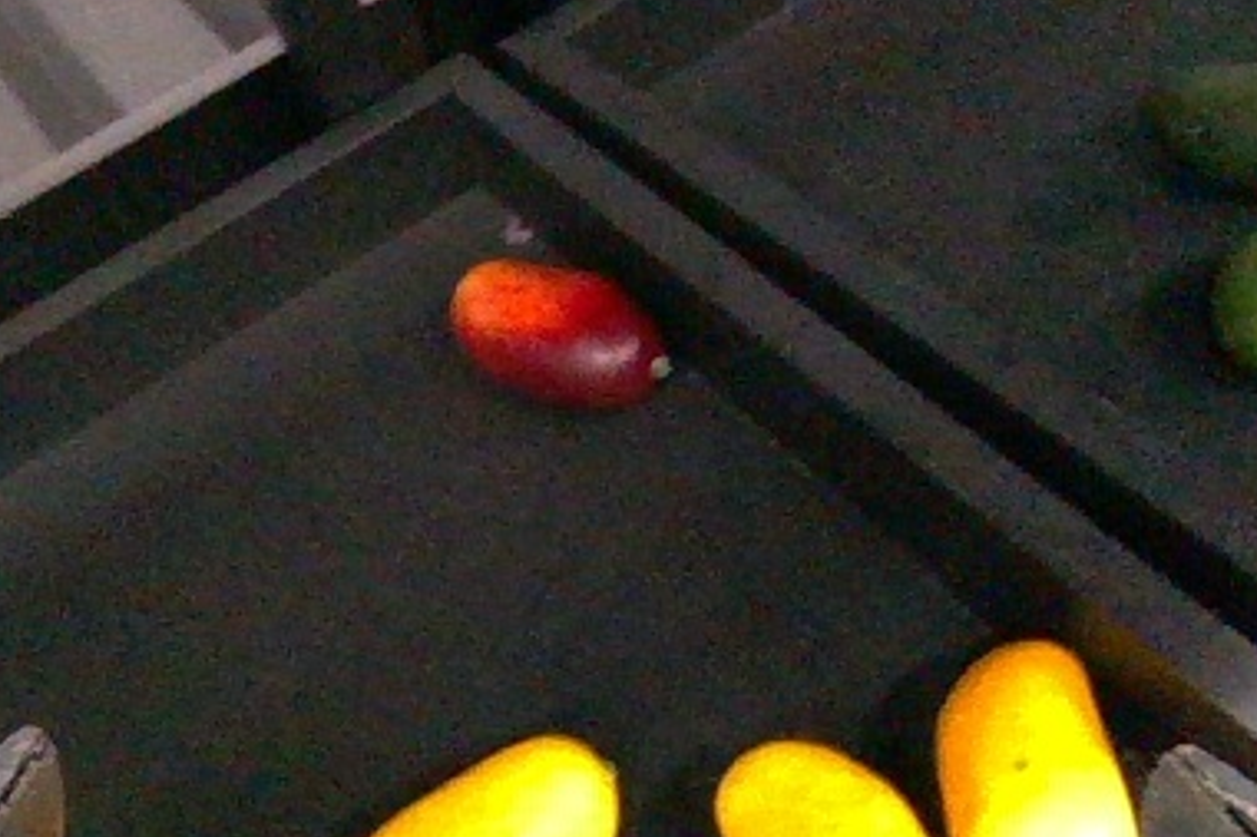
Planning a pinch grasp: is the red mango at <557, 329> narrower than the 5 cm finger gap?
No
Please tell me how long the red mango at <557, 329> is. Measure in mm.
Roughly 113 mm
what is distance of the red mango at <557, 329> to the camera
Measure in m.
Roughly 0.634 m
